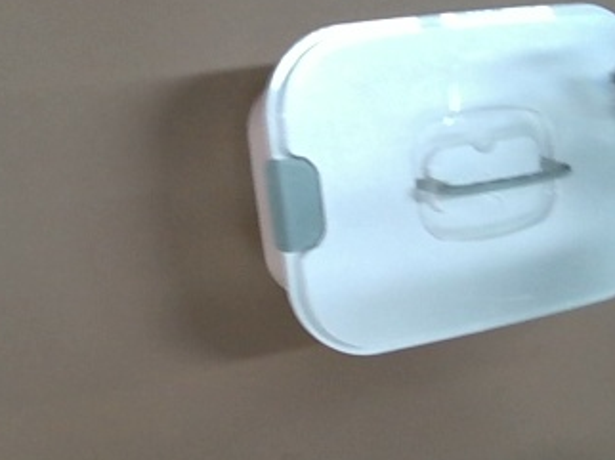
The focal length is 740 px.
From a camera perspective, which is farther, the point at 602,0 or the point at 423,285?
the point at 602,0

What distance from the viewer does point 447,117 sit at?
0.552m

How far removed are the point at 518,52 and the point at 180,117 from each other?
0.279 m

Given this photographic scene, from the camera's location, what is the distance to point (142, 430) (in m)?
0.644

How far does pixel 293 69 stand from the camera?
0.508 m

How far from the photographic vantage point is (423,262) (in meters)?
0.553

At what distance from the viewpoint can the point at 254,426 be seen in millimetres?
681

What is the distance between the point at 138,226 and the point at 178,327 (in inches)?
3.80

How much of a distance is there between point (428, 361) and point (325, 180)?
0.967 feet

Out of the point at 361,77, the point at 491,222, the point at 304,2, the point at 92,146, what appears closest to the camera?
the point at 361,77

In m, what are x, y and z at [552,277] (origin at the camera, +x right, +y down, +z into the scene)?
(0.192, 0.038, 0.597)

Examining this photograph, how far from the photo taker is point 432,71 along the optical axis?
54.4cm

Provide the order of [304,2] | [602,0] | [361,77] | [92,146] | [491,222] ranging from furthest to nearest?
[602,0]
[304,2]
[92,146]
[491,222]
[361,77]

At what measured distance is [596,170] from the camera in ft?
1.974

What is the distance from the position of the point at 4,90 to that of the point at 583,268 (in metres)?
0.487

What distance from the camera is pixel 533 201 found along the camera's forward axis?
0.584 metres

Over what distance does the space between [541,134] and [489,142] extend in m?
0.046

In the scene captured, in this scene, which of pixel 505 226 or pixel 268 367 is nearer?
pixel 505 226

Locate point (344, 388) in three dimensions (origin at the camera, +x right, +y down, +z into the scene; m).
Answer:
(0.034, 0.151, 0.710)

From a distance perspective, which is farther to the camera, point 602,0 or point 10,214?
point 602,0

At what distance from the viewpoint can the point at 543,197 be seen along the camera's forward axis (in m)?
0.586

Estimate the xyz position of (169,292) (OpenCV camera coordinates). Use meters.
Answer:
(-0.122, 0.055, 0.643)

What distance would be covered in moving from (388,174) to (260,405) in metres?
0.268
